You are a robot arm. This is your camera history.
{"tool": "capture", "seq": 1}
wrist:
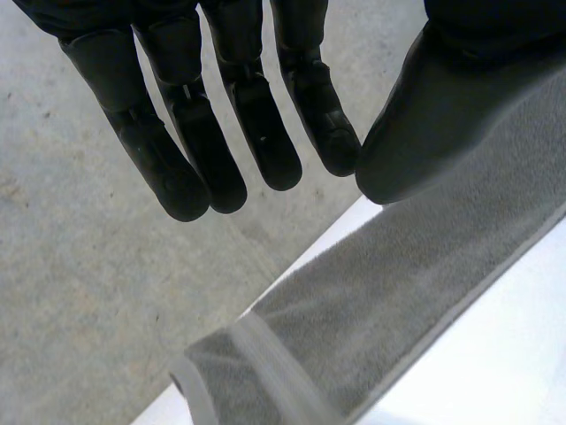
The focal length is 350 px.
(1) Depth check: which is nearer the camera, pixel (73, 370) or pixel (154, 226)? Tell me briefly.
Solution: Pixel (73, 370) is in front.
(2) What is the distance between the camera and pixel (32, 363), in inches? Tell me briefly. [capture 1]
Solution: Pixel (32, 363) sits about 20.1 inches away.
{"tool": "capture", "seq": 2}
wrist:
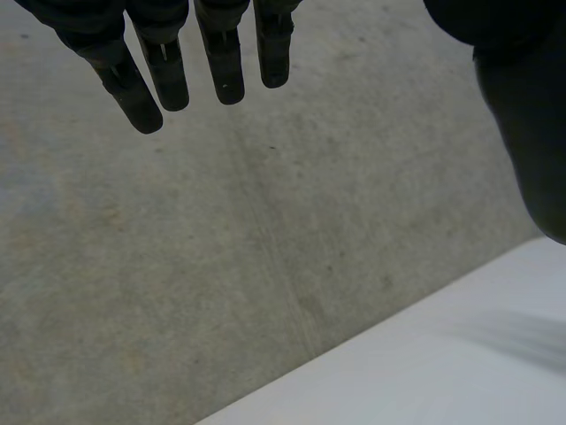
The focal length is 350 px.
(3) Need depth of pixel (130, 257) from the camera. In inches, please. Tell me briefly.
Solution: About 24.1 inches from the camera.
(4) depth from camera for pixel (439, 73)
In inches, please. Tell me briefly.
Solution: 32.7 inches or so.
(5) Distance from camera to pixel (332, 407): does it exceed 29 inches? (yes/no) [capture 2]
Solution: No.
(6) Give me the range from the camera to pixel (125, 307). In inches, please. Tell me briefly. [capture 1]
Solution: 22.8 inches or so.
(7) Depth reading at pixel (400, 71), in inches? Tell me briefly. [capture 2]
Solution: I'd say 31.5 inches.
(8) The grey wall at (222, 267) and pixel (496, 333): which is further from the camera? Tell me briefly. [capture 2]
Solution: The grey wall at (222, 267) sits farther back.
